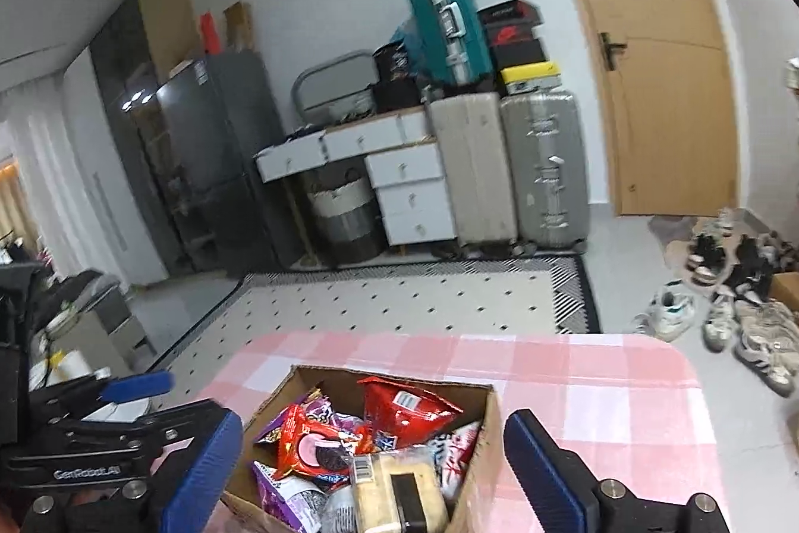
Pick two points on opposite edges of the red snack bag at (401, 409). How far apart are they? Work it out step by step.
True span ≈ 7.7 cm
Edges: (364, 417), (444, 400)
Span in the image = √((444 - 364)² + (417 - 400)²) = 82 px
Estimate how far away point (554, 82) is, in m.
1.486
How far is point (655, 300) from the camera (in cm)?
111.2
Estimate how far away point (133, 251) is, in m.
3.185
